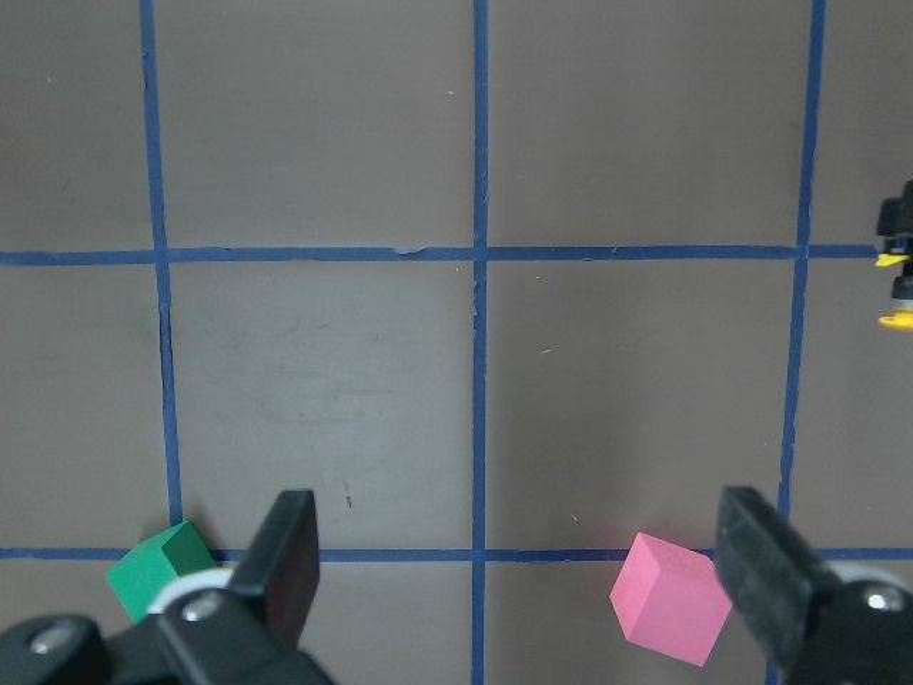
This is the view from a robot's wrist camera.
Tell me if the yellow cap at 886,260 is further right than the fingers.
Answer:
Yes
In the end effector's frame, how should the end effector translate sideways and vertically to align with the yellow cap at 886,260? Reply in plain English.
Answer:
To line the gripper up with the yellow cap at 886,260 in its own frame, it should move 20.6 centimetres to the right and 4.0 centimetres up.
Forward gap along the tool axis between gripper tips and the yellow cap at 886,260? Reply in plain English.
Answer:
For the fingertips to be even with the yellow cap at 886,260, the arm must advance 21.2 centimetres.
